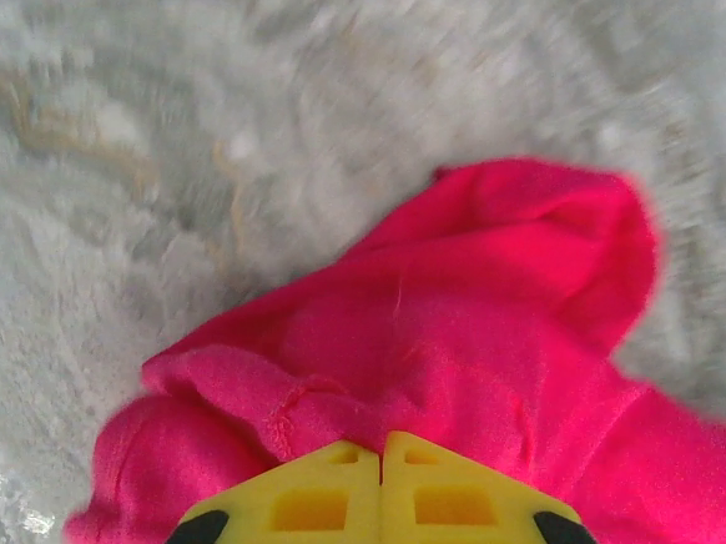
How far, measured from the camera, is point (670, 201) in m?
0.35

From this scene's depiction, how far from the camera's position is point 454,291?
9.89 inches

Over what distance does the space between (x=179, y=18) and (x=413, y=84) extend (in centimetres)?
11.9

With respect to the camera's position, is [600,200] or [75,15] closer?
[75,15]

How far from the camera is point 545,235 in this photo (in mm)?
271

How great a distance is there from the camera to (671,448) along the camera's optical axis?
280 mm

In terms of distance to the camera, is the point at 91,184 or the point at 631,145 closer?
the point at 91,184

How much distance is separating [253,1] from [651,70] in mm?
270

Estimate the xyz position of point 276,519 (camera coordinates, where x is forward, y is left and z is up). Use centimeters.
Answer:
(6.7, 1.2, -3.4)

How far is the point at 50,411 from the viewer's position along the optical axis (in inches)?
8.32

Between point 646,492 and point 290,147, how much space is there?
276 millimetres

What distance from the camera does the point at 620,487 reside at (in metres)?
0.28

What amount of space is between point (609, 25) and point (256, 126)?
0.798ft

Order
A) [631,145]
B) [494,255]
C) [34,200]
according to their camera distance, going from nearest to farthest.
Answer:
1. [34,200]
2. [494,255]
3. [631,145]

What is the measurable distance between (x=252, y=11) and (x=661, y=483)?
33.4cm

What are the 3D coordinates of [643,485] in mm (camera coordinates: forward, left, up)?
(274, -161, -123)

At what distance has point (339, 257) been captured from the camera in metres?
0.26

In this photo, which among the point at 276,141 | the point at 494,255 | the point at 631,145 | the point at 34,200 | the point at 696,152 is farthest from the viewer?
the point at 696,152

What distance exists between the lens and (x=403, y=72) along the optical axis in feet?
0.86

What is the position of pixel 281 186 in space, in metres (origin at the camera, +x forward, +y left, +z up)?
(0.242, 0.040, 0.042)

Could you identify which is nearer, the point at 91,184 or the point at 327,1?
the point at 91,184

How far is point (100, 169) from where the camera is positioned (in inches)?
8.37

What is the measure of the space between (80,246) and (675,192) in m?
0.38
